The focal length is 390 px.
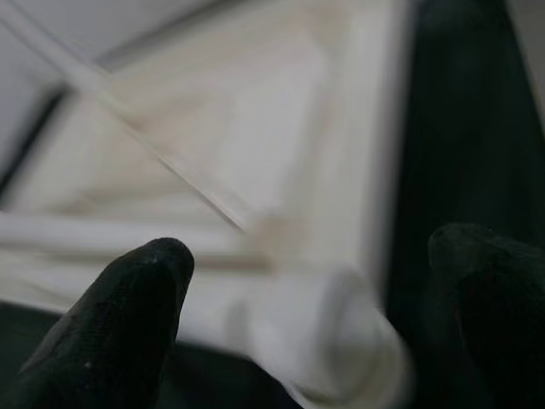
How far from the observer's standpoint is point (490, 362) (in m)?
0.075

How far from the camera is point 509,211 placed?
20.2cm

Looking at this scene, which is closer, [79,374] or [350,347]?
[79,374]

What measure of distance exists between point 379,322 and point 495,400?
0.091 metres

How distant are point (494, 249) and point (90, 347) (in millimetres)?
75

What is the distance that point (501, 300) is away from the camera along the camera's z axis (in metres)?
0.070

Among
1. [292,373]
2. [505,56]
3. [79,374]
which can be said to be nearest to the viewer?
[79,374]

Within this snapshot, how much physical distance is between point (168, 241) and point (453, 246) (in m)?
0.066

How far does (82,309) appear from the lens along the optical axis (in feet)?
0.223

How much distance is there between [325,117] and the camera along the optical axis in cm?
26.7

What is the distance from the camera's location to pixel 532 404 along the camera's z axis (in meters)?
0.065

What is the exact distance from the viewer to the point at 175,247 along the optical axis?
94 mm

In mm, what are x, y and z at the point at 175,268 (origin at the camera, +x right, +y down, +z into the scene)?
(-22, 15, 90)

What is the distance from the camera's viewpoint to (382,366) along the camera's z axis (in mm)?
161

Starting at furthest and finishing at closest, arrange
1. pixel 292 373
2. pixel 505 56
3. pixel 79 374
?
1. pixel 505 56
2. pixel 292 373
3. pixel 79 374

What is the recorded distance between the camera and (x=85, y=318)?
0.066m

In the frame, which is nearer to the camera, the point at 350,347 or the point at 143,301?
the point at 143,301

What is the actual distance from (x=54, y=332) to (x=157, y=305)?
19 mm

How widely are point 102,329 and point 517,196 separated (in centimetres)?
21.2

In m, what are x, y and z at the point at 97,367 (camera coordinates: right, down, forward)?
(-0.026, 0.025, 0.061)

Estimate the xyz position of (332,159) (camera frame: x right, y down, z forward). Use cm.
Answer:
(3.8, -2.9, 24.5)

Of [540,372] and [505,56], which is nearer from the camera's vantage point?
[540,372]
